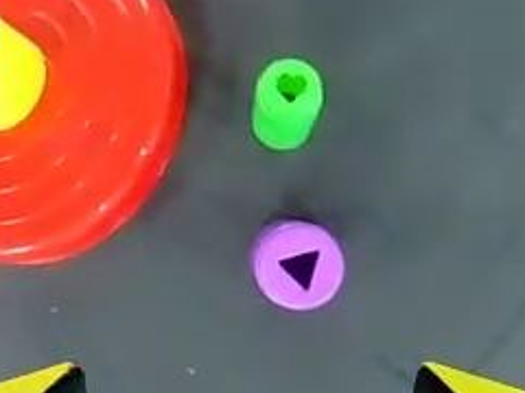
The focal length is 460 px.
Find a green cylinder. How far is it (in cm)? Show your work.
Position in the image: (287, 103)
Endpoints: (254, 104), (322, 104)
Size in the image = 322 − 254 = 68 px
Real size ≈ 2.5 cm
Distance = focal length × real size ÷ size in the image = 460 × 2.5 ÷ 68 = 16.9 cm
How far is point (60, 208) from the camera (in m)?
0.189
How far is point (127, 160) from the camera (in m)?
0.193
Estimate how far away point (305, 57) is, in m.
0.217
